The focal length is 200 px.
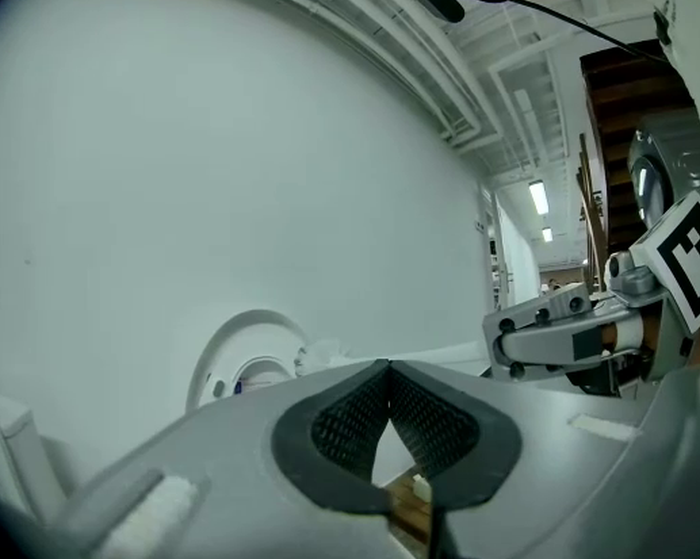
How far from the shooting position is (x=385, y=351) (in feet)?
2.776

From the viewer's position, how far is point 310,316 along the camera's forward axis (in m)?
0.668

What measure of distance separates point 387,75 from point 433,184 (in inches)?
35.11

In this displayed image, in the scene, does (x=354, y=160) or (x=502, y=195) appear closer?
(x=354, y=160)

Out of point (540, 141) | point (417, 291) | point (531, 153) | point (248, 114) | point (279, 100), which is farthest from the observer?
point (531, 153)

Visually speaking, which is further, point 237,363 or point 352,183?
point 352,183

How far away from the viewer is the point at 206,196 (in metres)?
0.502

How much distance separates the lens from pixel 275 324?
564mm

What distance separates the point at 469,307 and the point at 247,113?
1.703m

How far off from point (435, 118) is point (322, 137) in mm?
1273

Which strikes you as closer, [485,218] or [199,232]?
[199,232]

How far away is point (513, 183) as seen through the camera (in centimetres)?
199.7

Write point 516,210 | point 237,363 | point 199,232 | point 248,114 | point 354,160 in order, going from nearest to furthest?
1. point 237,363
2. point 199,232
3. point 248,114
4. point 354,160
5. point 516,210

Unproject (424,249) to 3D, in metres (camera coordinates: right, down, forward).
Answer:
(0.417, -0.167, 1.084)

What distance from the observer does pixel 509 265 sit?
1826 millimetres

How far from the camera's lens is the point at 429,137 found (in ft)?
4.203

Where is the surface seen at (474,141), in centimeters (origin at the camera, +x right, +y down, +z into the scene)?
(111.1, -127.8, 141.0)

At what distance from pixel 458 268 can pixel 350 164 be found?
102.5cm

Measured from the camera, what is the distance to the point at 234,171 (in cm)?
54.6

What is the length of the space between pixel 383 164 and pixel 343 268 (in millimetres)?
612

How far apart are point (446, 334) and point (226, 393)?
114.3 centimetres

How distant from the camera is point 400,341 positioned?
909 mm

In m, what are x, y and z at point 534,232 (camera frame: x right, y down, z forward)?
(4.368, -1.088, 3.607)
